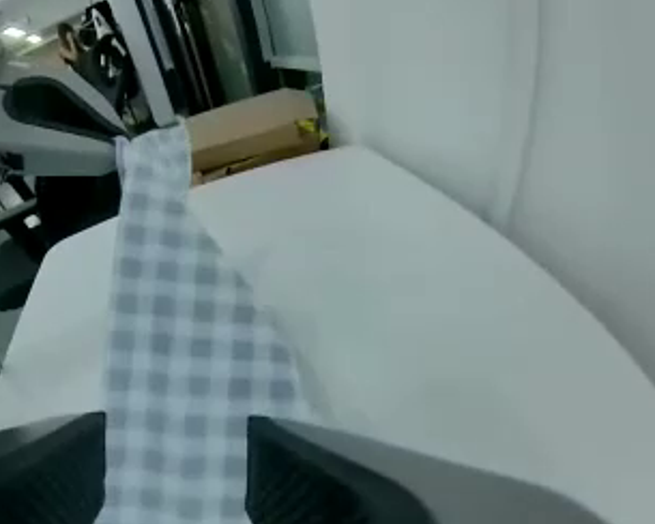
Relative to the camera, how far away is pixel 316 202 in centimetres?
46.2

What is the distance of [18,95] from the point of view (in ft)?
0.44

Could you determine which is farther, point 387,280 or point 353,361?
point 387,280

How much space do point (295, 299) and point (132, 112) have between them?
12.723 feet

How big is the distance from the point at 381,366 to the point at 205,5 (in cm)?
207.1

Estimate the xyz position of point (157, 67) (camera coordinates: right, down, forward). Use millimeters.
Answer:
(-1641, -2169, 2866)

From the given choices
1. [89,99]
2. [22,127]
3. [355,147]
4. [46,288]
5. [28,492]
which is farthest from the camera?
[355,147]

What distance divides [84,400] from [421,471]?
293 millimetres

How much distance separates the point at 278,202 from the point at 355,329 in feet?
0.79

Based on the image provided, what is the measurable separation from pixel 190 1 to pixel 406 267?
213.1 centimetres

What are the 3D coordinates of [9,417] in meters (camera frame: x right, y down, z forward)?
(-0.289, 0.163, 0.192)

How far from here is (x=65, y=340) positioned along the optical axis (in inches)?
10.73

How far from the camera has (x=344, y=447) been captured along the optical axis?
76 mm

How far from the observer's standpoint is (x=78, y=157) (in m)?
0.15

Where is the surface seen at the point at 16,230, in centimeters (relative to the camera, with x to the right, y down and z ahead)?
(-82.4, -9.3, 60.0)

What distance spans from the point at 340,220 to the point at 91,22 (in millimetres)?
3839

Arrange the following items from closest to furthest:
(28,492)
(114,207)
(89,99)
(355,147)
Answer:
(28,492), (89,99), (355,147), (114,207)

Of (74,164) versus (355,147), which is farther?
(355,147)

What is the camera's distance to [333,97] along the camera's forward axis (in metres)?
0.59

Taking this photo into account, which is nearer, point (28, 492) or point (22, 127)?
point (28, 492)

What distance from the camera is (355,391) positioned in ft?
0.84

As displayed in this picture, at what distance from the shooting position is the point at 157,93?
302.1cm

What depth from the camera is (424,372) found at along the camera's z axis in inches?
10.62
